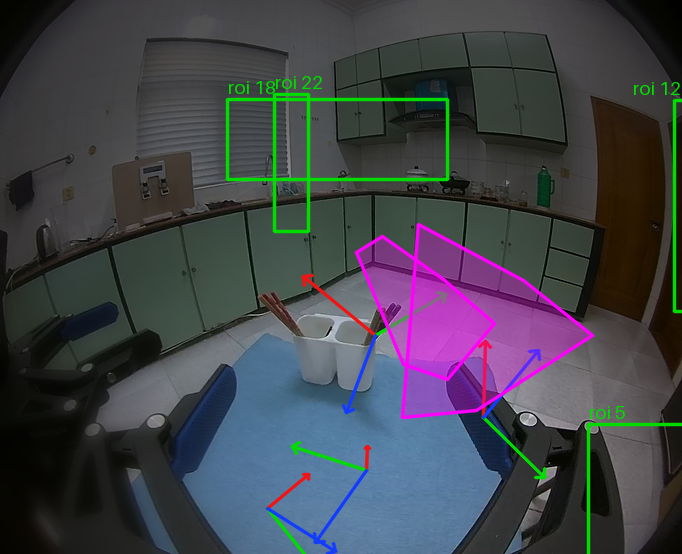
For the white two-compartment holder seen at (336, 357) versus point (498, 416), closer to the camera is point (498, 416).
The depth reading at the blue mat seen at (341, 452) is 0.35 m.
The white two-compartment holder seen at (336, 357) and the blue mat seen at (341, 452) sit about 0.17 m from each other.
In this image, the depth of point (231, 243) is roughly 1.49 m.
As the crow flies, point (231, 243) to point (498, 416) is 1.63 m.
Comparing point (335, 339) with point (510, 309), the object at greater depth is point (510, 309).
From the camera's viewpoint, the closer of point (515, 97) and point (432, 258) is point (515, 97).
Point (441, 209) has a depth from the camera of 2.03 m.
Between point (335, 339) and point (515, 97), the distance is 2.27 m.
